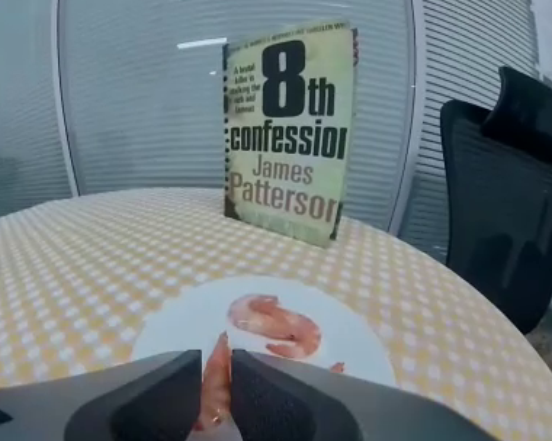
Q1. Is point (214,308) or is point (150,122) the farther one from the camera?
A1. Point (150,122)

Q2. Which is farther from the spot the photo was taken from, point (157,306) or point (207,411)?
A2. Point (157,306)

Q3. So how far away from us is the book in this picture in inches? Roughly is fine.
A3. 10 in

